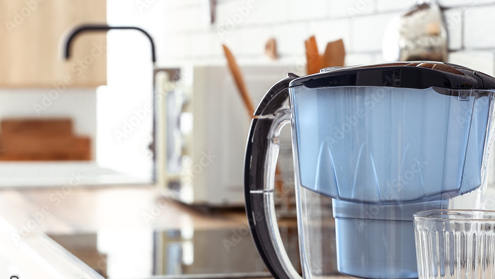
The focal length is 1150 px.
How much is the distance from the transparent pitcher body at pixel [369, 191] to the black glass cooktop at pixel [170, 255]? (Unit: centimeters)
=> about 69.8 cm
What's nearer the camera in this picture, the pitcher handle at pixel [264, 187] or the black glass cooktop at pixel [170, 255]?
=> the pitcher handle
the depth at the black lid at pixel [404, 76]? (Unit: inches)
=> about 38.3 in
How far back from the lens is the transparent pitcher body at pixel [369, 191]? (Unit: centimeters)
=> about 99.7 cm
